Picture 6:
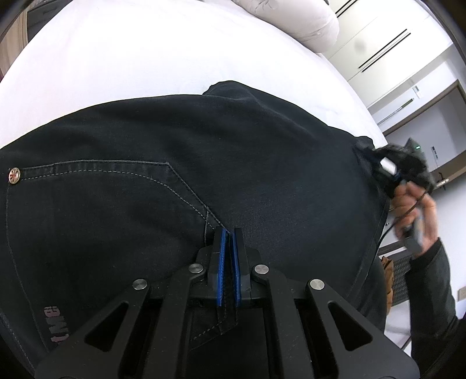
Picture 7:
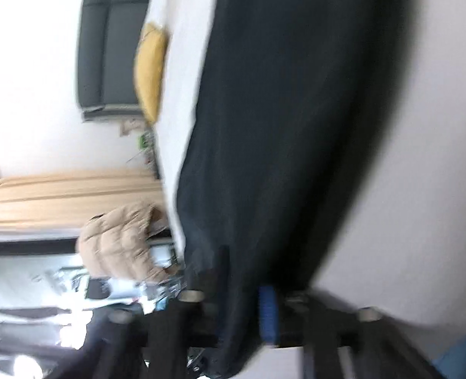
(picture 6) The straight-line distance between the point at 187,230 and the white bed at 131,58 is twenty-two centimetres.
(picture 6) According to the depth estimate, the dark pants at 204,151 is thirteen centimetres from the camera.
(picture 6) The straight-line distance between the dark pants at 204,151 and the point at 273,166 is six centimetres.
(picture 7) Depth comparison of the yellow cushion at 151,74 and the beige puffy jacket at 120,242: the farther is the beige puffy jacket.
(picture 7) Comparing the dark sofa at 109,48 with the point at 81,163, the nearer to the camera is the dark sofa at 109,48.
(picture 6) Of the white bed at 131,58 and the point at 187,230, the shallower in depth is the point at 187,230.
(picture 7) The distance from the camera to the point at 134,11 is one hundred thirty-one centimetres.
